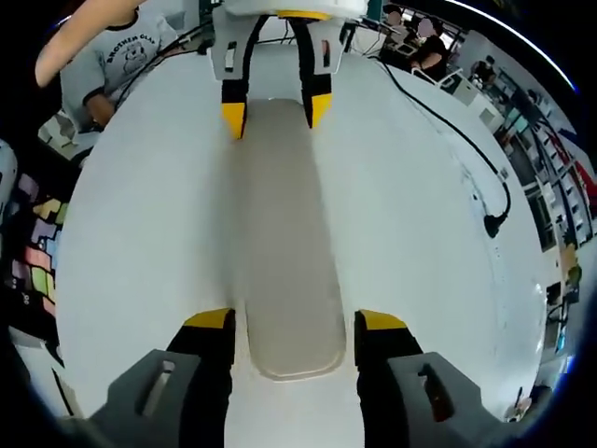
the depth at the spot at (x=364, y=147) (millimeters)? Roughly 203 mm
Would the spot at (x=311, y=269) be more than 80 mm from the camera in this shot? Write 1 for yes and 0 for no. 1
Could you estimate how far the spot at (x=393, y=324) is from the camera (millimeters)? Roughly 79 mm
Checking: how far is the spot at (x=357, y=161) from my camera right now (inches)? Roughly 7.6 in
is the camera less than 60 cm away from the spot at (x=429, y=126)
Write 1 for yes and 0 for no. 1
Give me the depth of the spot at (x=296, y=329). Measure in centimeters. Roughly 8.7 cm
